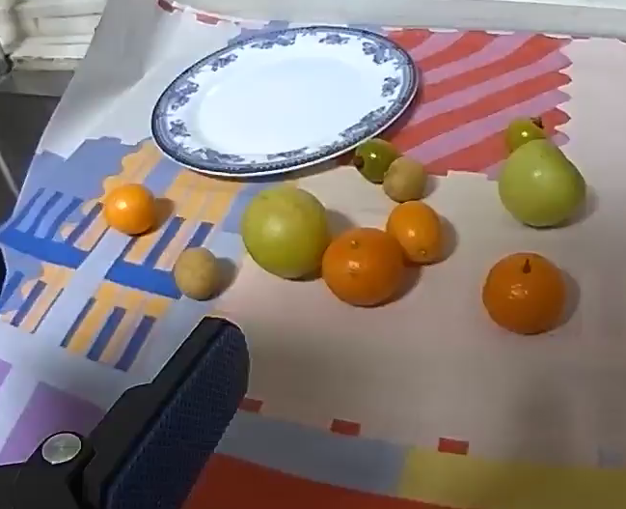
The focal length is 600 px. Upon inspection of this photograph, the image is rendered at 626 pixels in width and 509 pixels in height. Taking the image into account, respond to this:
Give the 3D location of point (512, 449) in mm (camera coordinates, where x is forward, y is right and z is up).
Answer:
(242, 81, -88)

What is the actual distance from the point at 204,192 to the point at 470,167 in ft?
0.604

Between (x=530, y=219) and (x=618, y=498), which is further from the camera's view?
(x=530, y=219)

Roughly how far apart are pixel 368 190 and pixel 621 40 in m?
0.272

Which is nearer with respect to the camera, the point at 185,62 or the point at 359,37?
the point at 359,37

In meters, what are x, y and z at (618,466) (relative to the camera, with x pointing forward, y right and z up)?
(0.221, 0.123, -0.097)

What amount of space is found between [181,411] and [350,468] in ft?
0.586

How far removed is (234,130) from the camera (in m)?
0.455

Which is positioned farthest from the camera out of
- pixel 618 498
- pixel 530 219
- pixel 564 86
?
pixel 564 86

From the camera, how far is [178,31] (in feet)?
1.900

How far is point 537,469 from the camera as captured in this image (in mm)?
232

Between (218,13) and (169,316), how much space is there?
0.373 m

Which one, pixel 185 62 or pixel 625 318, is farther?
pixel 185 62

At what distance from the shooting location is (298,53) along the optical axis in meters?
0.521

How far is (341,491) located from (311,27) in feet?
1.416

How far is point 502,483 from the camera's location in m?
0.233

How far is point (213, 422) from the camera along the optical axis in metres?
0.103

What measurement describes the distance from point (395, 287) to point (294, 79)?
256 mm

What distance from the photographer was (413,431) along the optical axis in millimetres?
261

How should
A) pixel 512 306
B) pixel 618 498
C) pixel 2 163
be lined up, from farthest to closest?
pixel 2 163, pixel 512 306, pixel 618 498

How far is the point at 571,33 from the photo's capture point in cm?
45.3

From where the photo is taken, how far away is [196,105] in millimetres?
486

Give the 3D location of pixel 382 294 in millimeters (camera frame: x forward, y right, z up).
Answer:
(302, 35, -20)
